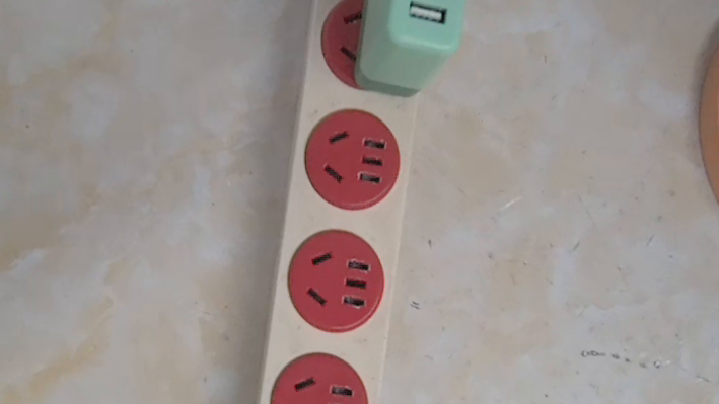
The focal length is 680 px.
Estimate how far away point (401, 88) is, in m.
0.254
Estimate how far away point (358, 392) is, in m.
0.255
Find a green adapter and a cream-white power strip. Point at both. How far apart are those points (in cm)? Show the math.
Green adapter: at (409, 28), depth: about 21.7 cm
Cream-white power strip: at (328, 307), depth: about 25.7 cm
Difference across the image: about 8.8 cm
Depth difference = 25.7 - 21.7 = 4.0 cm
Distance = sqrt(difference across the image^2 + depth difference^2) = sqrt(8.8^2 + 4.0^2) = 9.7 cm
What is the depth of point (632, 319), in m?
0.291
